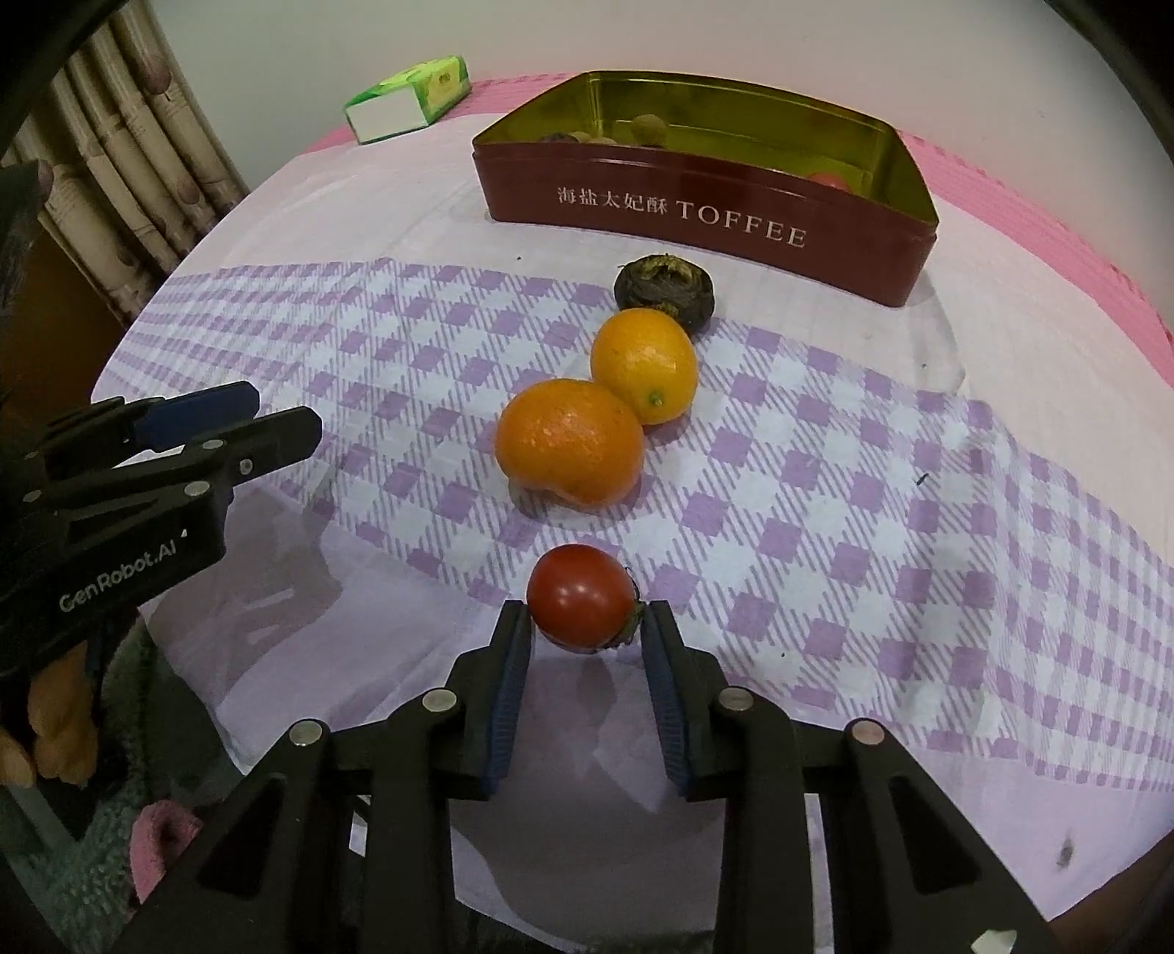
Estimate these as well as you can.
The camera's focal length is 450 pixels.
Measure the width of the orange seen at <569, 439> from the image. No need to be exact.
roughly 41 mm
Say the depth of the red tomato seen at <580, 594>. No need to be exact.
roughly 111 mm
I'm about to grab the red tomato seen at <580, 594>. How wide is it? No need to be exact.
roughly 29 mm
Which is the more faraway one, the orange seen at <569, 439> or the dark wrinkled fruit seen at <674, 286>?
the dark wrinkled fruit
